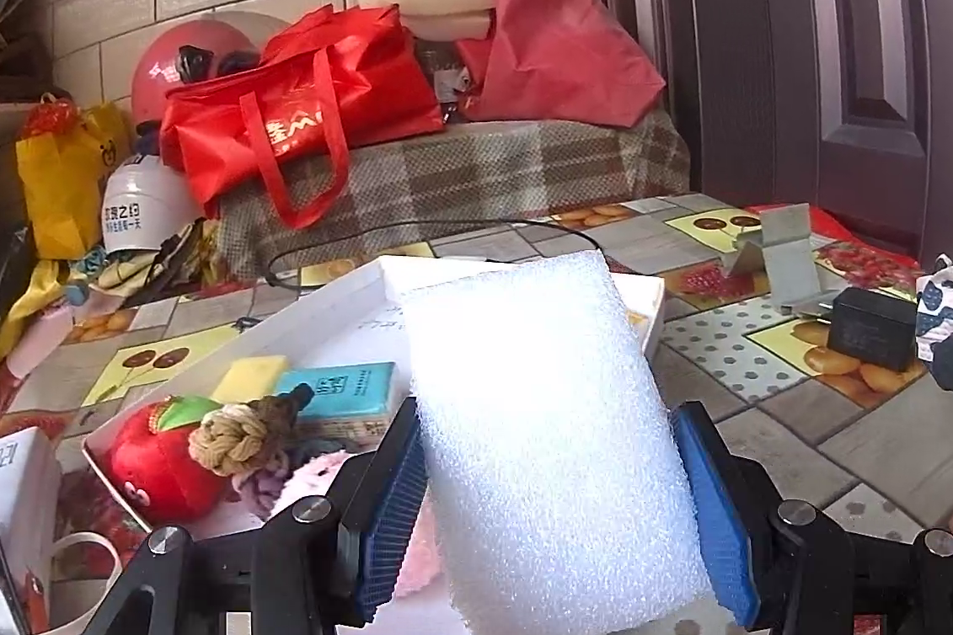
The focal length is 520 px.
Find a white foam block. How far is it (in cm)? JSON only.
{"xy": [548, 436], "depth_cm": 10.3}
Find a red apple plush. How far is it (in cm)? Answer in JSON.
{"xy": [163, 461], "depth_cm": 18.1}
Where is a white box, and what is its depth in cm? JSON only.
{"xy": [323, 317], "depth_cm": 37.1}
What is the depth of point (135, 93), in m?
0.602
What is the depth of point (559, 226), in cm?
62.8
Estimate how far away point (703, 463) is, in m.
0.093
